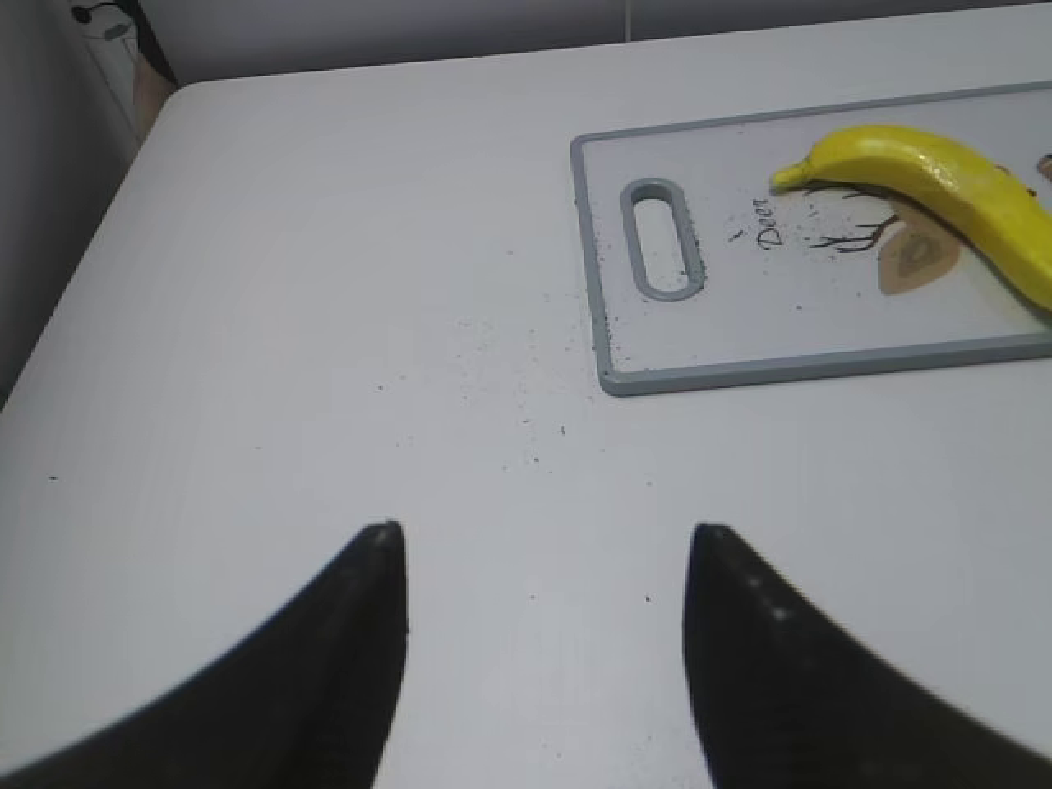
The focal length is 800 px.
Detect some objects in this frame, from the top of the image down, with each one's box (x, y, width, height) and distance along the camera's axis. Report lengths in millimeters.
- gray cutting board: [572, 84, 480, 312]; 456 mm
- yellow banana: [771, 125, 281, 184]; 441 mm

